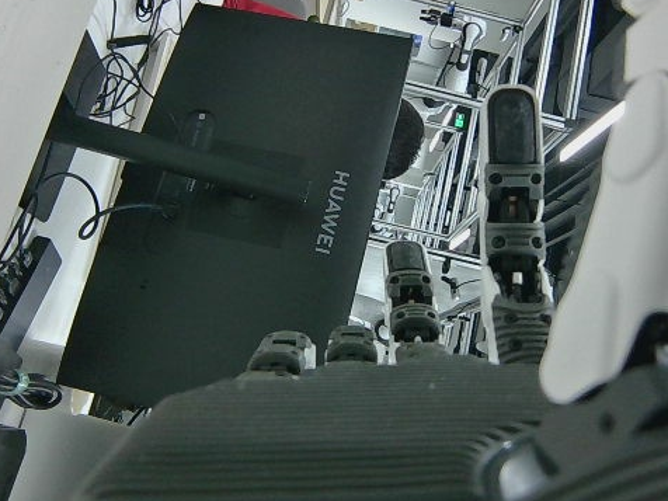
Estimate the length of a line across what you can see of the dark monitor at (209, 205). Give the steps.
Physical size ≈ 31.8 cm
Edge pixels: (123, 182), (364, 246)
Size in pixels = √((364 − 123)² + (246 − 182)²) = 249 px
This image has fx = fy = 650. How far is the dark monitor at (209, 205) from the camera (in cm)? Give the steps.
Depth = focal length × physical size / size in pixels = 650 × 31.8 / 249 = 83.0 cm
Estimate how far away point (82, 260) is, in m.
1.008
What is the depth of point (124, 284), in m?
0.782
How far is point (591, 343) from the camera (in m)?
0.090
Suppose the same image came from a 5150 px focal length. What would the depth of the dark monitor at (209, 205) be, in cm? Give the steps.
Depth = focal length × physical size / size in pixels = 5150 × 31.8 / 249 = 657.7 cm
